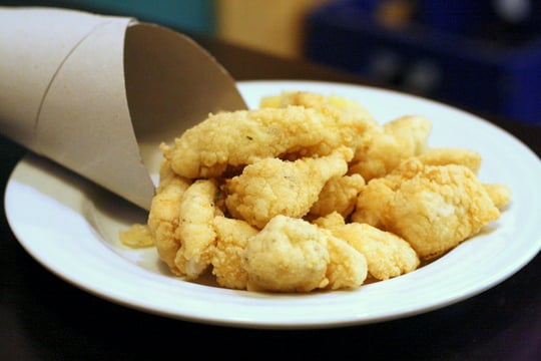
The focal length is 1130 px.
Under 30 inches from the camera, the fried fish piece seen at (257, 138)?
Yes
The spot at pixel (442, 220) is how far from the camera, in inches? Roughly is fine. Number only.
20
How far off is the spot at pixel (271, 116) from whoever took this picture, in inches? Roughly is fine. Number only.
21
